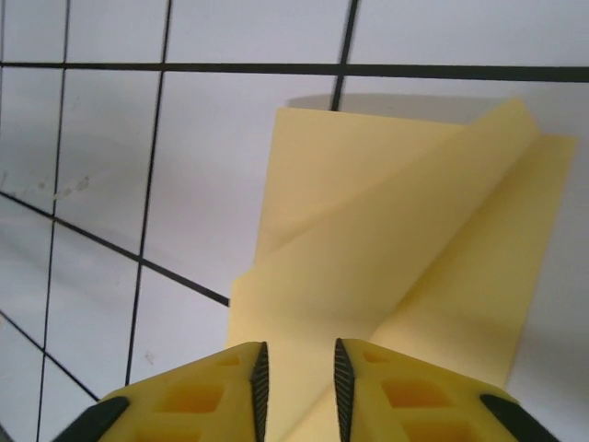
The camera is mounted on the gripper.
Between the folded layers at (396,239) and the spot at (335,80), the distance is 6 cm.
Seen from the camera, the folded layers at (396,239) lies further off than the spot at (583,215) by about 2 cm.
Relative to the camera, the spot at (107,368) sits at a depth of 22 cm.
Seen from the camera, the spot at (97,148) lies at a depth of 21 cm.
Of the spot at (439,185) and the spot at (335,80), the lower depth value goes to the spot at (439,185).
The depth of the spot at (316,171) is 13 cm.
The distance between the lens and the spot at (113,66) is 20 cm.
